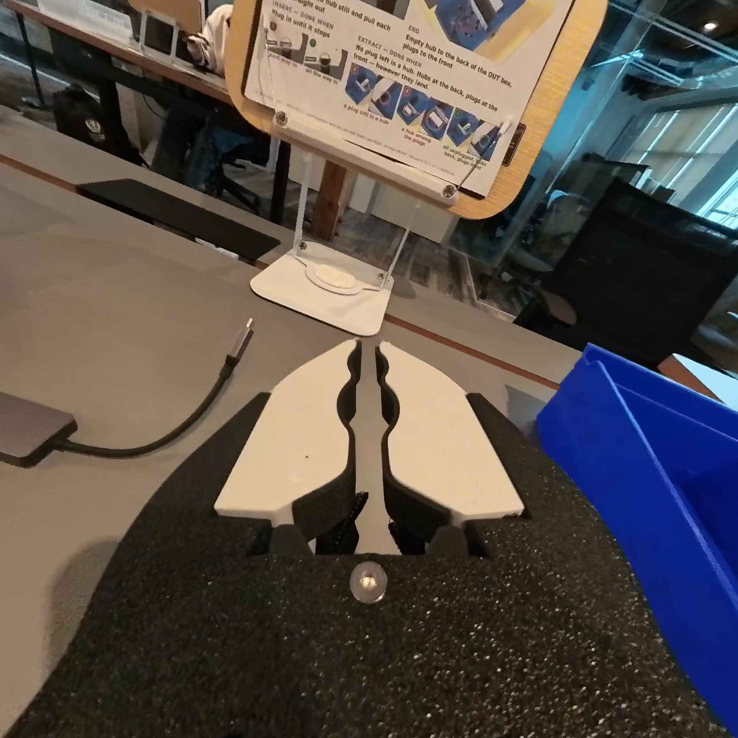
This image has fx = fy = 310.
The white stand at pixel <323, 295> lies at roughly 40.9 centimetres from the camera.
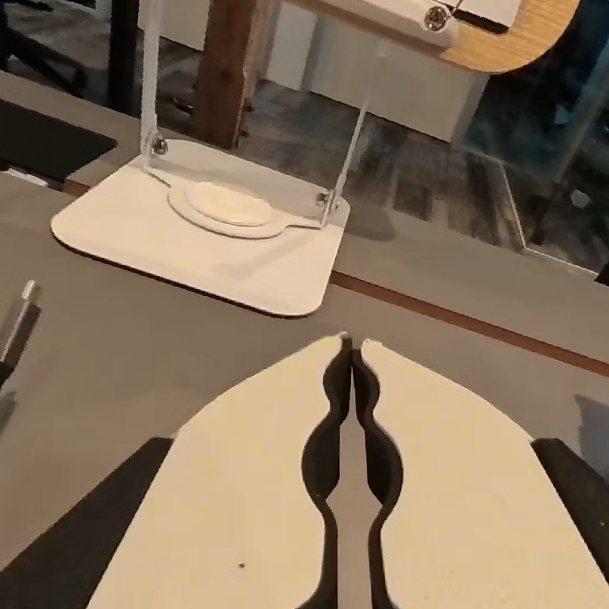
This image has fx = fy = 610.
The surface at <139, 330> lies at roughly 32.6 centimetres from the camera.
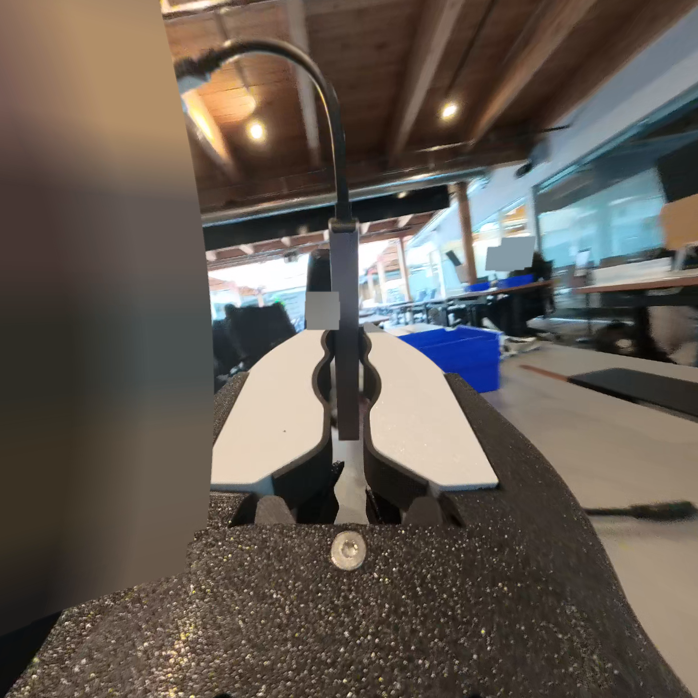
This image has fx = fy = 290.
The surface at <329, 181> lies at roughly 467.4 centimetres from the camera.
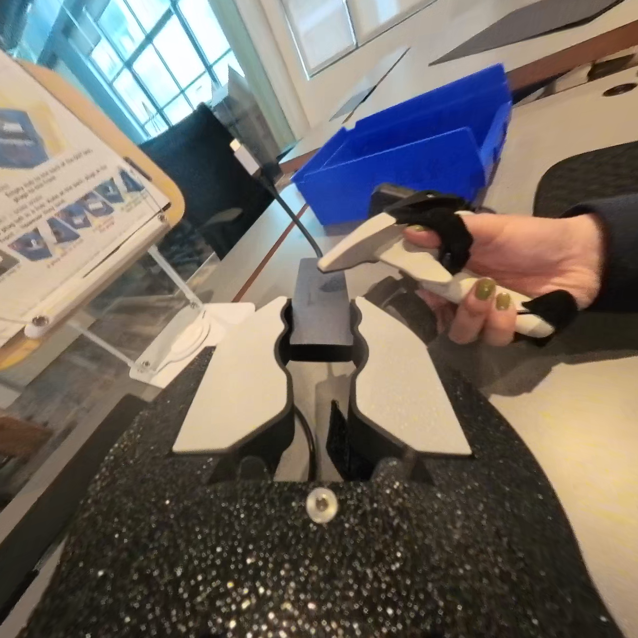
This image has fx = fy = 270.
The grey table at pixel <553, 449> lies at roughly 16.9 centimetres from the camera.
